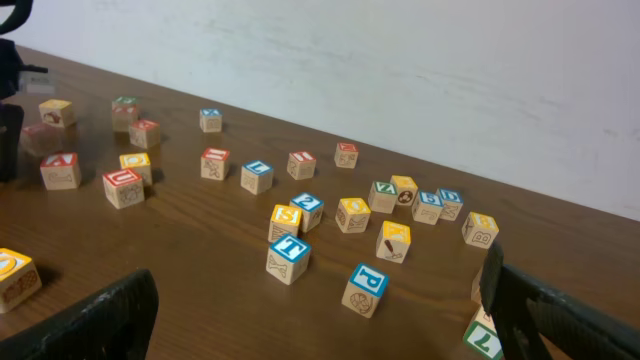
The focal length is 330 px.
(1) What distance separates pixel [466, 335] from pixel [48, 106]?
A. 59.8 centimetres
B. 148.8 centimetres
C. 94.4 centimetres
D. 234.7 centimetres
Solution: A.
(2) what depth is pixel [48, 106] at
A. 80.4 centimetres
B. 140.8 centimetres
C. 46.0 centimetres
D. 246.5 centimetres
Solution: C.
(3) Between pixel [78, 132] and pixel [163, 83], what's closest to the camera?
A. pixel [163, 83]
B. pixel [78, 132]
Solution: B.
